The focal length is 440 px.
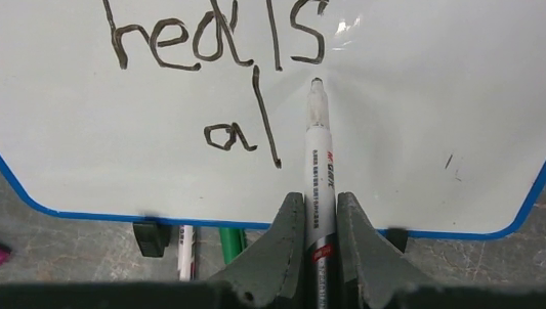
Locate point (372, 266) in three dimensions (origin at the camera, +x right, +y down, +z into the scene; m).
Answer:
(0.019, 0.022, 0.083)

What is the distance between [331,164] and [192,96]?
3.54 inches

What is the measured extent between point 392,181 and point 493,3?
0.359 ft

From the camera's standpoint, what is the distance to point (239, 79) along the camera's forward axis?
0.643 ft

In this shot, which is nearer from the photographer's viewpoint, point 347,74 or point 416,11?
point 416,11

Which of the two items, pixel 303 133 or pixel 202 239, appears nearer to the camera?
pixel 303 133

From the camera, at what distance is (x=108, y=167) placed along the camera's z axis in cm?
25.4

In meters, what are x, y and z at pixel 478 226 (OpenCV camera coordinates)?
(0.125, 0.044, 0.254)

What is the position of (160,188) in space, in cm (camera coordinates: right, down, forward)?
(-6.3, 2.0, 26.2)

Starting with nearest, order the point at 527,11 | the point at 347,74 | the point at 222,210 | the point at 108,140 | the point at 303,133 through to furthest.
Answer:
the point at 527,11 < the point at 347,74 < the point at 303,133 < the point at 108,140 < the point at 222,210

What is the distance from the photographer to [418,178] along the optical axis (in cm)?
23.1

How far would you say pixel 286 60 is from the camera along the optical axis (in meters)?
0.19

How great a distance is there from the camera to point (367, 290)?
0.231 feet

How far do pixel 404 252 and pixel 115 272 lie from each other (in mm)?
196

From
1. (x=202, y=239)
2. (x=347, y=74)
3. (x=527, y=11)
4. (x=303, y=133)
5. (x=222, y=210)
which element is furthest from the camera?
(x=202, y=239)

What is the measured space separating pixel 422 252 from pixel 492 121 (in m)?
0.13

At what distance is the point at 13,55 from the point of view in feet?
0.67

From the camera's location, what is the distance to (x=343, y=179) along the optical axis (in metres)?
0.24

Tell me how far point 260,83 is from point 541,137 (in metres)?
0.14

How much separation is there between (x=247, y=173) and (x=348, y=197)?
117 mm

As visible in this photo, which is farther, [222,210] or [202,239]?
[202,239]

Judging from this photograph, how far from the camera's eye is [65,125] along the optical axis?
233 millimetres

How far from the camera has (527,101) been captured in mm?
184
